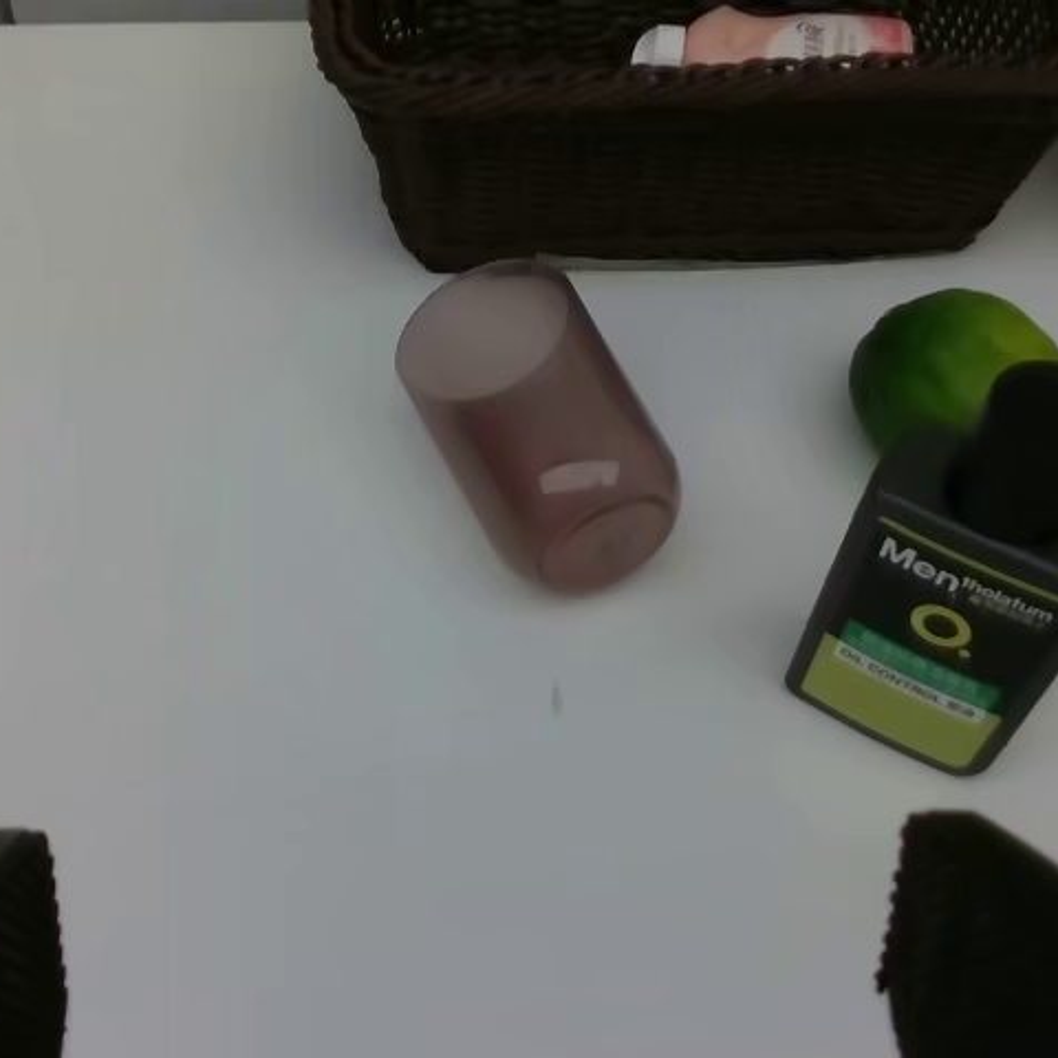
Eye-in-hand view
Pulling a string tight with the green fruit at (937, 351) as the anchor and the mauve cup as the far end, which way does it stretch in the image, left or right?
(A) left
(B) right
A
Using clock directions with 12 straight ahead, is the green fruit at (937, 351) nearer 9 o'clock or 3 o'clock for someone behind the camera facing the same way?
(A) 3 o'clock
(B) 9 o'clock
A
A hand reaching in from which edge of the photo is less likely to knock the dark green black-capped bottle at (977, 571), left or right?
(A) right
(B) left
B
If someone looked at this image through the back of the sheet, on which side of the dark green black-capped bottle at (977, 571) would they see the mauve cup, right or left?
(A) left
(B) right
B
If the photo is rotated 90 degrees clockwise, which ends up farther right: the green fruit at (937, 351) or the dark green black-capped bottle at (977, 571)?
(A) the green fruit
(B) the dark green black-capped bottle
A
